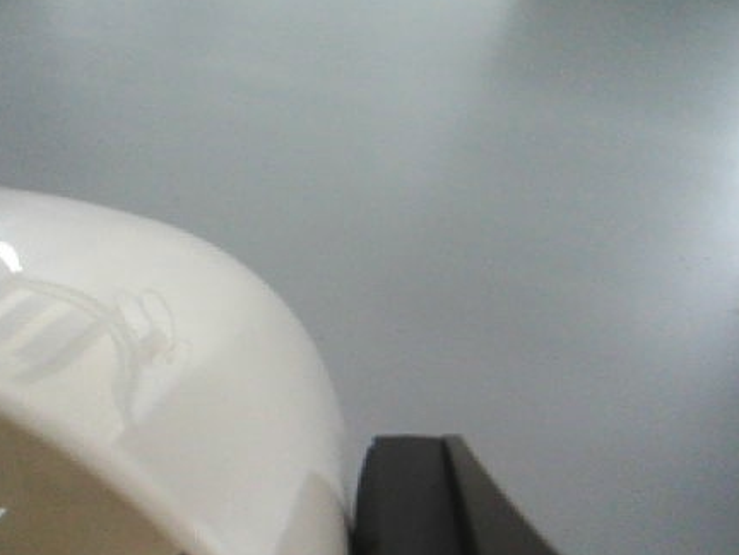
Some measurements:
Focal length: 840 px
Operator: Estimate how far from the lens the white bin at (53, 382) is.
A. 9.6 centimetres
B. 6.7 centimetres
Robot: A.
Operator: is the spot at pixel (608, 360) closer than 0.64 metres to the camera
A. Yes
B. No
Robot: B.
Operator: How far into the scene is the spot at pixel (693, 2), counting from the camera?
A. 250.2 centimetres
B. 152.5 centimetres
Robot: A.
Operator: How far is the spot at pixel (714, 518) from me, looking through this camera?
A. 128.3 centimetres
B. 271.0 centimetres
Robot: A.
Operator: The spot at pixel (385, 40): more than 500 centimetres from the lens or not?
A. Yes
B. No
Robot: B.
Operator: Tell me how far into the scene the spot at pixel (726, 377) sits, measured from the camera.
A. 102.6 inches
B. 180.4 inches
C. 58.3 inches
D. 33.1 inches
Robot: C.
